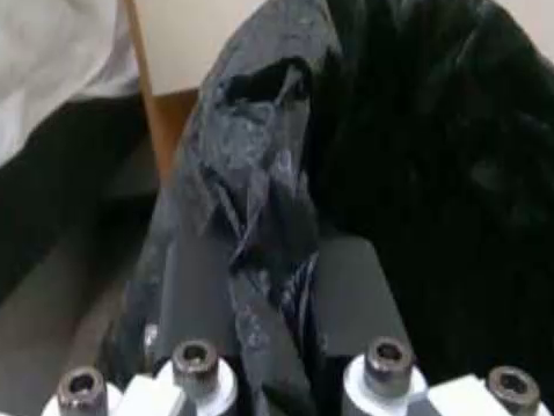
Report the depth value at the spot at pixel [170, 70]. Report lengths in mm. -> 721 millimeters
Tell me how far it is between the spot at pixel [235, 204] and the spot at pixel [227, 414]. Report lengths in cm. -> 4.1 centimeters
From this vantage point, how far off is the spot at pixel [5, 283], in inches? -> 23.2 inches
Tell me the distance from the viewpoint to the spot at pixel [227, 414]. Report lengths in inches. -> 3.7 inches
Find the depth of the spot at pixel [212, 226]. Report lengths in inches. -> 5.0 inches
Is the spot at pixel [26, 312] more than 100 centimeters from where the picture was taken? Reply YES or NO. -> NO
